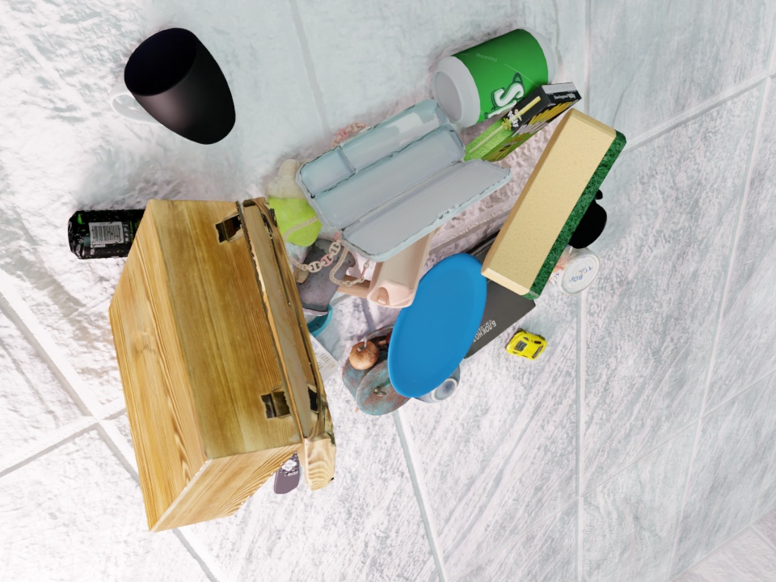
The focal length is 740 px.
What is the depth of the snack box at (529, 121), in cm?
96.4
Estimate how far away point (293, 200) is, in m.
0.883
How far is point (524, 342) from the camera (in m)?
1.328
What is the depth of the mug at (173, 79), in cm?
74.9
